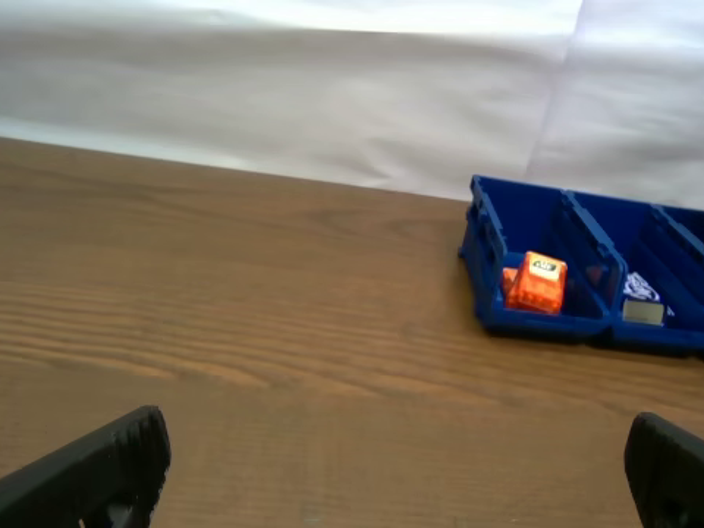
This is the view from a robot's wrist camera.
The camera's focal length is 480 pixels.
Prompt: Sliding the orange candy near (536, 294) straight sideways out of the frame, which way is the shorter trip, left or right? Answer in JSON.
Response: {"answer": "right"}

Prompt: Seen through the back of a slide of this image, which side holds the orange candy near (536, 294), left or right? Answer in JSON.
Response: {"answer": "left"}

